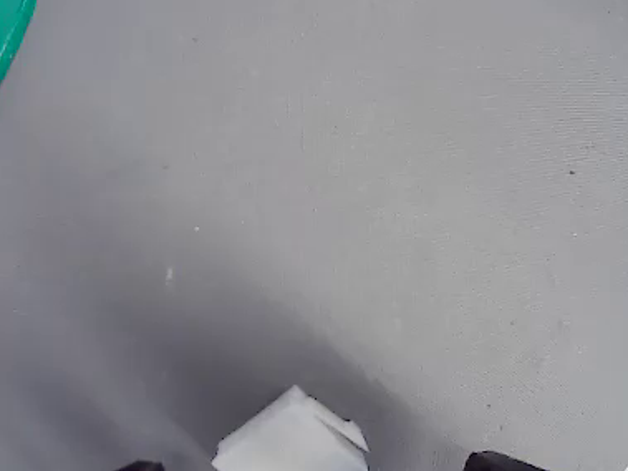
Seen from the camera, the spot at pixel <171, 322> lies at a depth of 9.4 cm.
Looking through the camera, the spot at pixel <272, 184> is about 9.6 cm away.
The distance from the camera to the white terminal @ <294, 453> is 8.5 cm.
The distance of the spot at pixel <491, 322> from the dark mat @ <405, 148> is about 4.2 cm.
